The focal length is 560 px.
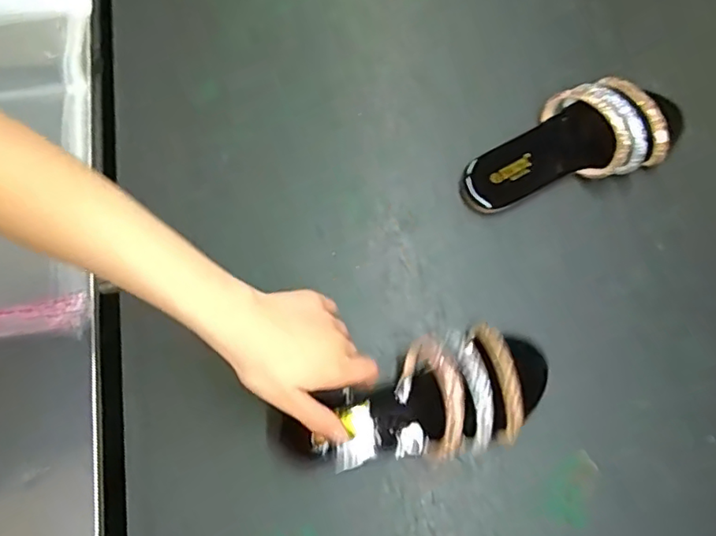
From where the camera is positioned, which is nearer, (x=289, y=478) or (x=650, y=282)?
(x=289, y=478)

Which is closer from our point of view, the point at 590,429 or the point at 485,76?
the point at 590,429

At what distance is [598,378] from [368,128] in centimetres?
34.2

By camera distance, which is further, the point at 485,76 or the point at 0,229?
the point at 485,76

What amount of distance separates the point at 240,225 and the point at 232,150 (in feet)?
0.26

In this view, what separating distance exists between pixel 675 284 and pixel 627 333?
0.08 meters

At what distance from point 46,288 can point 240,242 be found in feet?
0.59

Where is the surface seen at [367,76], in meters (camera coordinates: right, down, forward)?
(0.010, -0.209, 0.616)

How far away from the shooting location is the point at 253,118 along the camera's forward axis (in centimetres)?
59.2

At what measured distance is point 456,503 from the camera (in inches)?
20.24

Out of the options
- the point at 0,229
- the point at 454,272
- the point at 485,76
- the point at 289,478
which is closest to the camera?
the point at 0,229

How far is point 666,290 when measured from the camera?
572 mm

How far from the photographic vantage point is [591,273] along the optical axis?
571 mm

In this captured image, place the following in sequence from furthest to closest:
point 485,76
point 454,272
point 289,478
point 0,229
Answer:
point 485,76 → point 454,272 → point 289,478 → point 0,229

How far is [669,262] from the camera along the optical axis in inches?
22.83

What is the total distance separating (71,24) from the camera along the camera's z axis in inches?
21.90

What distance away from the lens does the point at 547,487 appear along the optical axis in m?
0.52

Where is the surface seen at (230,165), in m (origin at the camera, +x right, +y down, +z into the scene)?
(-0.132, -0.106, 0.584)

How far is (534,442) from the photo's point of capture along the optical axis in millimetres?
526

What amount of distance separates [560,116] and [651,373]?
0.28 meters

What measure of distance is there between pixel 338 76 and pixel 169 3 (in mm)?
210

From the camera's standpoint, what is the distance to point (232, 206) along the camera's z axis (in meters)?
0.58

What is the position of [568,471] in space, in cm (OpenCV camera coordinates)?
(19.4, 18.8, 52.1)
